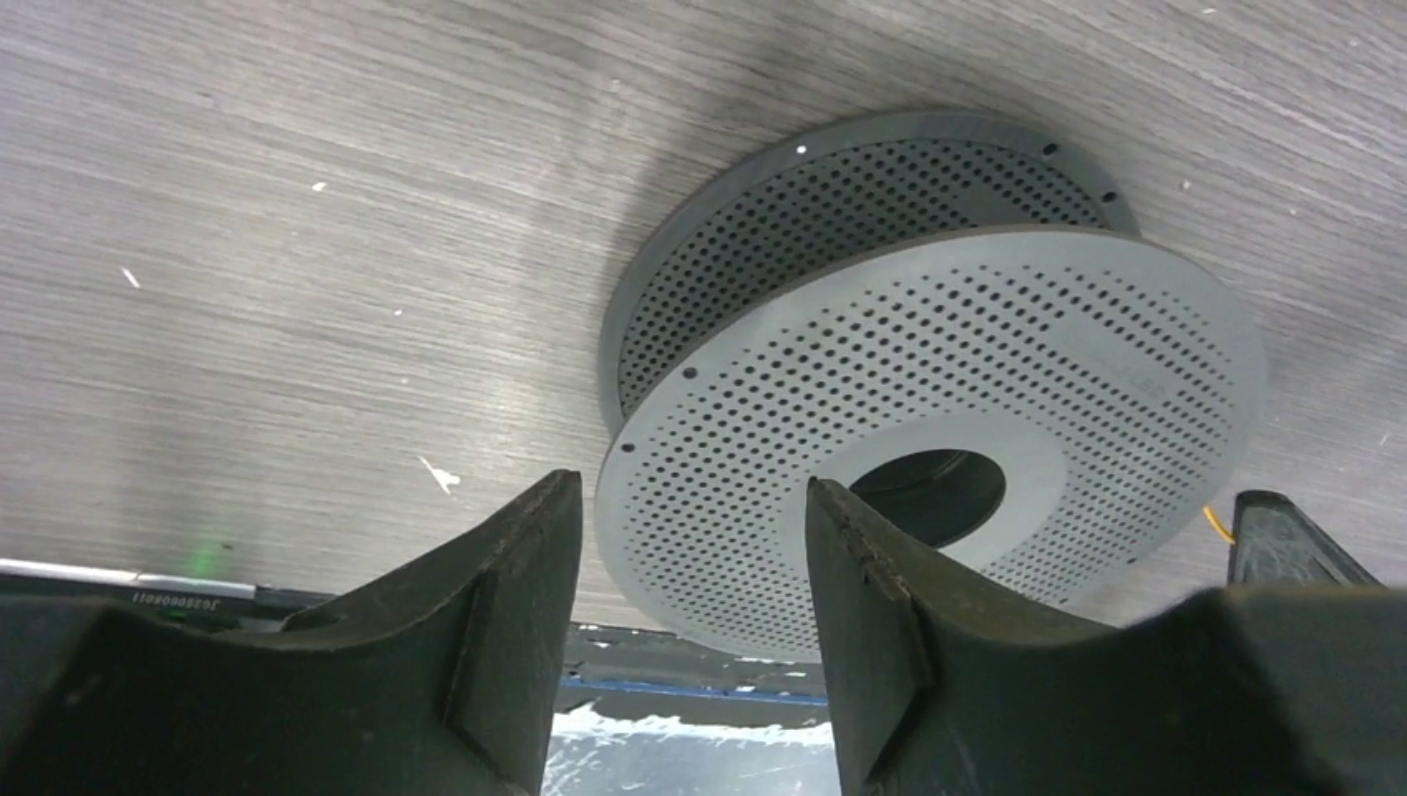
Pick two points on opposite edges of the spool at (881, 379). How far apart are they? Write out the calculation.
Real size ≈ 15.6 cm
Endpoints: (616, 440), (1235, 299)
Apparent size = √((1235 - 616)² + (440 - 299)²) = 635 px
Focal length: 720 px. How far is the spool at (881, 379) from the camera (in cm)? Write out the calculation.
Depth = focal length · real size / apparent size = 720 · 15.6 / 635 = 17.7 cm
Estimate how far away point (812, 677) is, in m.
0.45
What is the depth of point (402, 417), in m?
0.26
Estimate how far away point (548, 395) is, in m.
0.26
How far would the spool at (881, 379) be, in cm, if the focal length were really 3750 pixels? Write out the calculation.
Depth = focal length · real size / apparent size = 3750 · 15.6 / 635 = 92.1 cm
